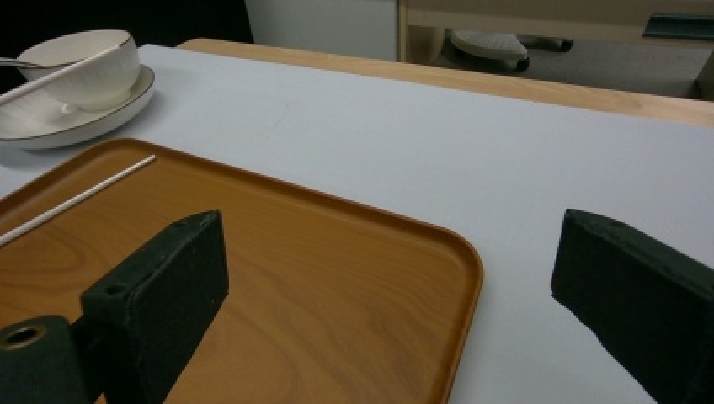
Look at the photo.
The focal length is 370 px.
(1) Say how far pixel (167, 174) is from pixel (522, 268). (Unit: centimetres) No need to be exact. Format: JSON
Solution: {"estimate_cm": 30}
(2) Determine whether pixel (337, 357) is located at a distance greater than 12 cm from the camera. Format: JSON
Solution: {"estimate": true}
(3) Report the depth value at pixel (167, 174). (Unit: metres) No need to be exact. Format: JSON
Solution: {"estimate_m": 0.33}
